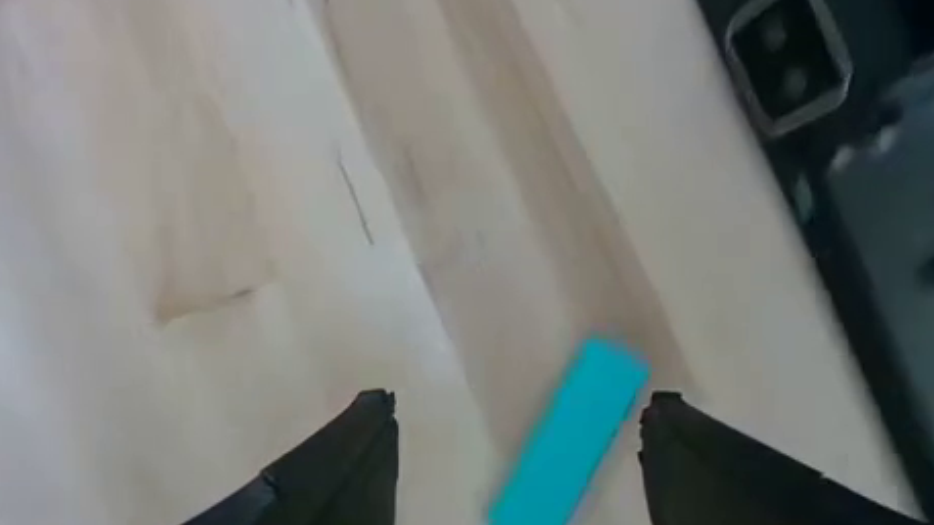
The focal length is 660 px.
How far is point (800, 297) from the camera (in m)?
0.25
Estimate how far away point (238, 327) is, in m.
0.22
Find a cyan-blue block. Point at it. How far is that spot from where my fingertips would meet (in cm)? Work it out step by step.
Where the fingertips would meet: pixel (523, 420), depth ≈ 11.0 cm
Cyan-blue block: pixel (589, 407), depth ≈ 23.6 cm
Ahead = object depth - fingertip depth = 23.6 - 11.0 = 12.6 cm
Right of the fingertips ≈ 3.5 cm
Down from the fingertips ≈ 1.8 cm
Distance = sqrt(ahead^2 + right^2 + down^2) = sqrt(12.6^2 + 3.5^2 + 1.8^2) = 13.2 cm
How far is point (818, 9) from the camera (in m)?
0.20
